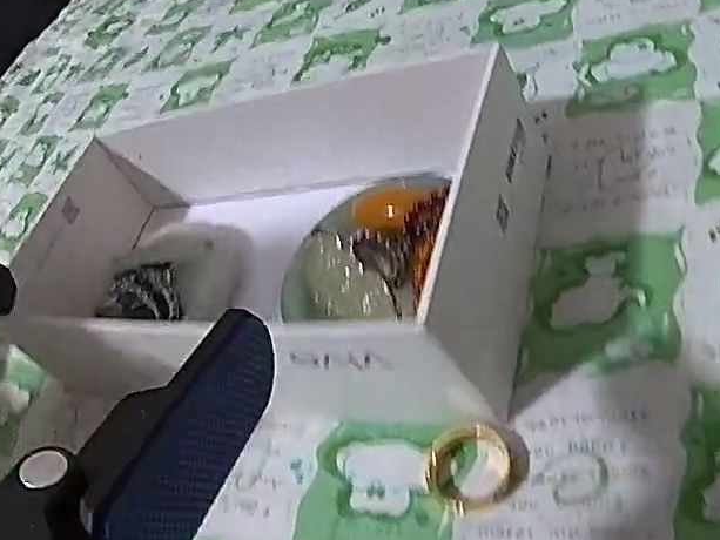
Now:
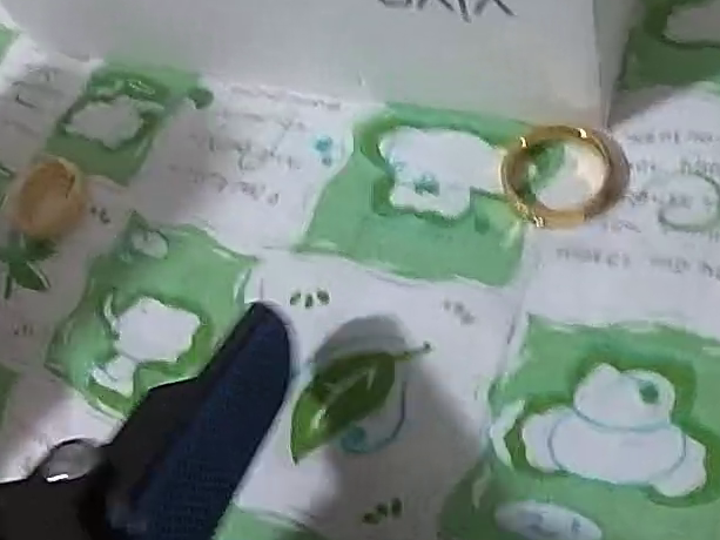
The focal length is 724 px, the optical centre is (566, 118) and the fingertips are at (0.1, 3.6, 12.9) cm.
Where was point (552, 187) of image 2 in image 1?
[470, 479]
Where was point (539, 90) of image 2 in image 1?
[445, 404]
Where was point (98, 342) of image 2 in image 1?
out of view
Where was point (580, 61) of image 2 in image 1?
[462, 385]
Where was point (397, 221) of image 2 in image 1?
[358, 521]
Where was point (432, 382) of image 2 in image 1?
out of view
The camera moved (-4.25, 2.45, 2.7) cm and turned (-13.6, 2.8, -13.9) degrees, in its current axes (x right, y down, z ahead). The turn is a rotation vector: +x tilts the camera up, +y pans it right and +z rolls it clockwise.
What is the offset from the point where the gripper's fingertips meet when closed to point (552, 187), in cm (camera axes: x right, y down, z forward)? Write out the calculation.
In image 1: (470, 479)
Lens distortion: too large to triangulate
Depth by eye ~ 13.9 cm
Right of the camera = (x - centre x) * depth / focal length = (552 - 566) * 13.9 / 724 = -0.3 cm
Down from the camera = (y - centre y) * depth / focal length = (187 - 118) * 13.9 / 724 = 1.3 cm
From the fingertips = (right, down, depth) - fingertips = (-0.3, 1.3, 13.9) - (0.1, 3.6, 12.9) = (-0.4, -2.3, 1.0) cm
Between the fingers? no
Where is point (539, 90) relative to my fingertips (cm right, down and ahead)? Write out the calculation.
In image 1: (445, 404)
Lens distortion: too large to triangulate
Depth by eye ~ 14.0 cm
Right of the camera = (x - centre x) * depth / focal length = (539 - 566) * 14.0 / 724 = -0.5 cm
Down from the camera = (y - centre y) * depth / focal length = (90 - 118) * 14.0 / 724 = -0.5 cm
From the fingertips = (right, down, depth) - fingertips = (-0.5, -0.5, 14.0) - (0.1, 3.6, 12.9) = (-0.6, -4.1, 1.1) cm
Between the fingers? no
